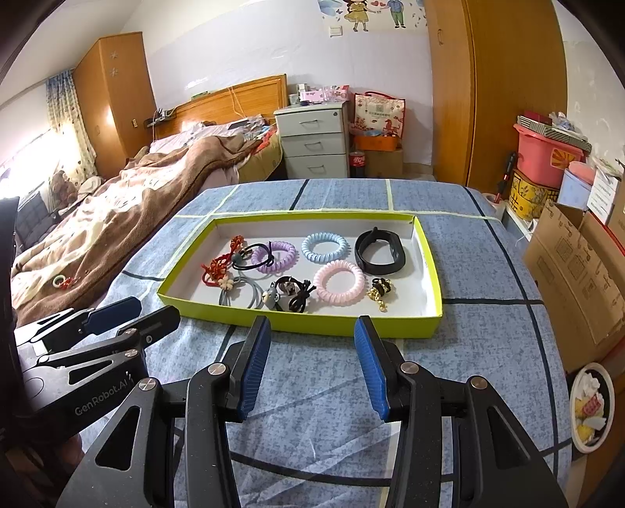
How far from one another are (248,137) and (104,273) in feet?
4.01

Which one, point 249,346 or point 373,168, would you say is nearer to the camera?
point 249,346

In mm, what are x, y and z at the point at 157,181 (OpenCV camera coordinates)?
(-722, -384, 924)

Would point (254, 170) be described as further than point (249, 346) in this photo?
Yes

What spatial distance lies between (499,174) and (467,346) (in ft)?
3.42

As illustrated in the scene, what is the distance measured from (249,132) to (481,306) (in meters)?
1.59

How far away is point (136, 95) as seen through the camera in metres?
1.41

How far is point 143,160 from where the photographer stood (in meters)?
1.46

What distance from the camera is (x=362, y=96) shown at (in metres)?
1.28

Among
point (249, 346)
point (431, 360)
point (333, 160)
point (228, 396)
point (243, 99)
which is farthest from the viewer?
point (243, 99)

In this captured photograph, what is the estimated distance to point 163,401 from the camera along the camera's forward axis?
6.2cm

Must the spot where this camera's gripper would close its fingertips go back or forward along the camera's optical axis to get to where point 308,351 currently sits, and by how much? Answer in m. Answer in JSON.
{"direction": "forward", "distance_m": 0.064}

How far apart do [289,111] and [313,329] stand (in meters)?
1.33

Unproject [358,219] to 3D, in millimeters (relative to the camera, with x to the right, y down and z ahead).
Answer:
(58, -53, 287)

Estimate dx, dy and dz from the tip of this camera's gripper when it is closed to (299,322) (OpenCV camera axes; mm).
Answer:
(-10, 12, 63)

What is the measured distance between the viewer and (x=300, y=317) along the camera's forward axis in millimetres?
186

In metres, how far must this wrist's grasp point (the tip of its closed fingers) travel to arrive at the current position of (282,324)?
0.07

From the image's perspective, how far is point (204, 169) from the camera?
0.78 meters

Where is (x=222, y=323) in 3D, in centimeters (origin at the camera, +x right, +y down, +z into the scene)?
(-8.8, 6.1, 22.5)

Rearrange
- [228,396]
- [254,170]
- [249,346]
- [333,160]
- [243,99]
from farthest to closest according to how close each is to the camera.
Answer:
[243,99] → [333,160] → [254,170] → [249,346] → [228,396]

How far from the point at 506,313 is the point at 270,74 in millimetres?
1986

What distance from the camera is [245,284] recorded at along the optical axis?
0.26 meters

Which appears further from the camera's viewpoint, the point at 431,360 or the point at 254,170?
the point at 254,170

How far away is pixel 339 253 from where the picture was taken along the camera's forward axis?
0.27 meters

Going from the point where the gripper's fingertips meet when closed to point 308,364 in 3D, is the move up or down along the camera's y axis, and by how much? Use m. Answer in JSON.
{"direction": "down", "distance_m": 0.046}

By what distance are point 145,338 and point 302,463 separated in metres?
0.13

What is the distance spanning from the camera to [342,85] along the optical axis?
1358 millimetres
